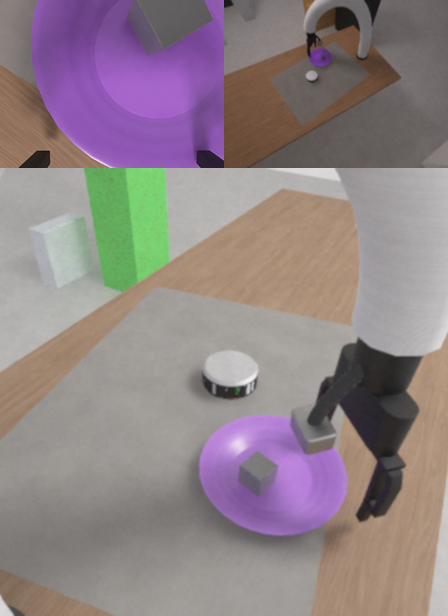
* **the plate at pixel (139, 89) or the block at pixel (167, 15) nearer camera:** The block.
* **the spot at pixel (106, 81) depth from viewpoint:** 11.2 cm.
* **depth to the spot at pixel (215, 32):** 11.2 cm.
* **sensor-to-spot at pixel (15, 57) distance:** 11.1 cm.
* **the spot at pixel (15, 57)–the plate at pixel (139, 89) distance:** 9.7 cm.
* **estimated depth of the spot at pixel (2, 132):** 11.7 cm.
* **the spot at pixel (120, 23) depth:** 10.8 cm.
